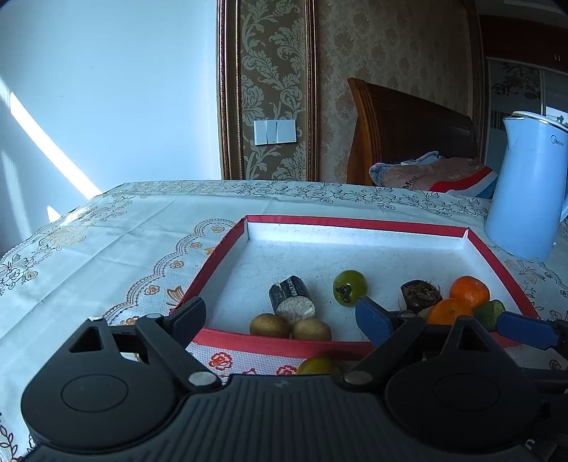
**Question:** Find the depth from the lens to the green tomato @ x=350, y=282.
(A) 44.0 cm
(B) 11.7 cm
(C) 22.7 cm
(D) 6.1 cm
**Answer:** C

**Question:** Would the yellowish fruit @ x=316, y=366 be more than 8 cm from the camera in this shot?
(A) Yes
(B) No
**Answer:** A

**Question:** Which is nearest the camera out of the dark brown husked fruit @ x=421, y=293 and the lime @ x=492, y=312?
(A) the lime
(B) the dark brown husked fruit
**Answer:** A

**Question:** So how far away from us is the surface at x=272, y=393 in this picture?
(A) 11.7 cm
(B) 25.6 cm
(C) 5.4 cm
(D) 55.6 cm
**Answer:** C

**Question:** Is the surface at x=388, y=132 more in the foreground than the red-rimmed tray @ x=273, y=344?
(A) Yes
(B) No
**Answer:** B

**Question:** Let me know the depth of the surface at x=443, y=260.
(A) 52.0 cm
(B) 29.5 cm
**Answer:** B

